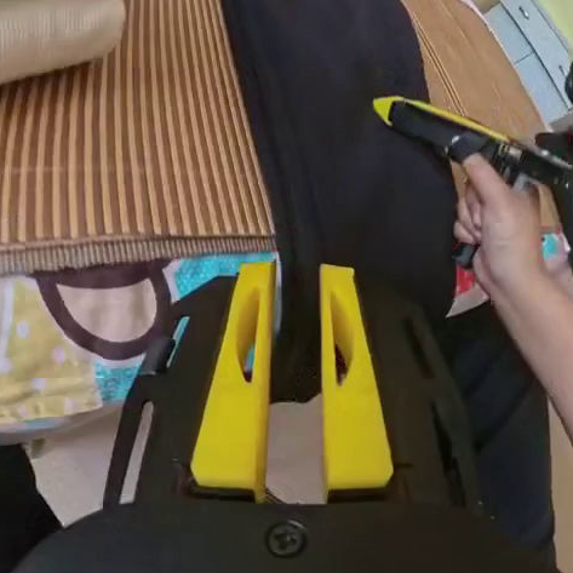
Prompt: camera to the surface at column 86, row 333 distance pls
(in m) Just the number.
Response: 0.198

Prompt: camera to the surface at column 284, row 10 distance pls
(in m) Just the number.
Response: 0.335

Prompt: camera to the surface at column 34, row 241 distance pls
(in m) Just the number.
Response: 0.178

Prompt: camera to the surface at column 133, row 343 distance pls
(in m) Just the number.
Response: 0.216

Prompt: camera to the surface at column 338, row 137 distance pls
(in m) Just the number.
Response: 0.326

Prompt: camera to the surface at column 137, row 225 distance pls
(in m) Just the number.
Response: 0.217

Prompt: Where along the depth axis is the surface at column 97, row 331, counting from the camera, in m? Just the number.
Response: 0.202

